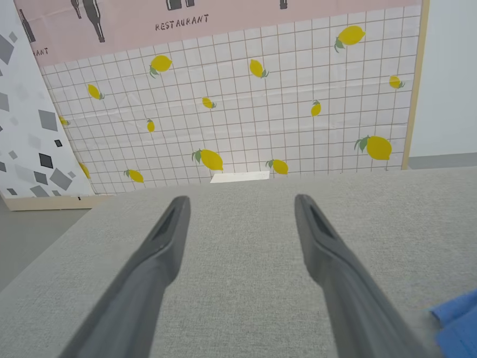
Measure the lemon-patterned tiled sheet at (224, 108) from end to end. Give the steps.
Actual span ≈ 124.0 cm
Edges: (66, 128), (412, 86)
Span in pixels = √((412 − 66)² + (128 − 86)²) = 349 px
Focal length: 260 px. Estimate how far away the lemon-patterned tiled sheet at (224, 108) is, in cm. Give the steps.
Distance from the camera = focal length × actual span ÷ span in pixels = 260 × 124.0 ÷ 349 = 92.4 cm
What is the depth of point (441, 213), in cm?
30.3
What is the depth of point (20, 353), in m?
0.23
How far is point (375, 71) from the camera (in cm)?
77.6
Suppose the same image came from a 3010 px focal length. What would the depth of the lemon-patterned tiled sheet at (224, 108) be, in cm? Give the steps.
Distance from the camera = focal length × actual span ÷ span in pixels = 3010 × 124.0 ÷ 349 = 1069.5 cm
